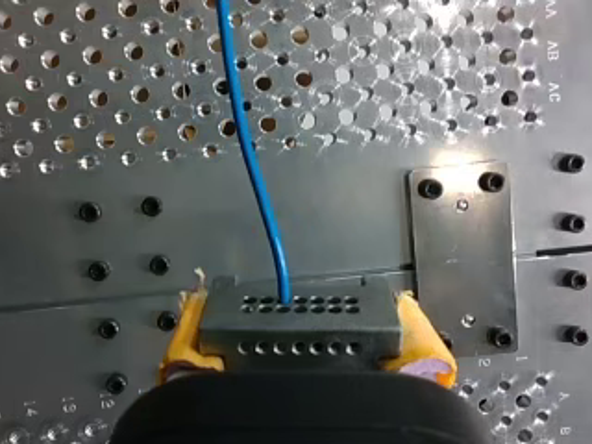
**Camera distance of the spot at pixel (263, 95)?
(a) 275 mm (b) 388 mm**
(a)

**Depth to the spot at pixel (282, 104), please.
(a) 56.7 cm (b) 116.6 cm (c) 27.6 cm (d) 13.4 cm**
(c)

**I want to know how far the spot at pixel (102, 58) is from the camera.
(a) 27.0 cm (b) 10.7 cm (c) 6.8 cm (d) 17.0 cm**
(a)

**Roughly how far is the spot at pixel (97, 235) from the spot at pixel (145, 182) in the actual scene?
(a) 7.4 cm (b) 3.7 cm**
(b)

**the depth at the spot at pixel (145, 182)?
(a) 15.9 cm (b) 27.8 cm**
(b)

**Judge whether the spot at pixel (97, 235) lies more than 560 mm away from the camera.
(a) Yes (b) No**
(b)

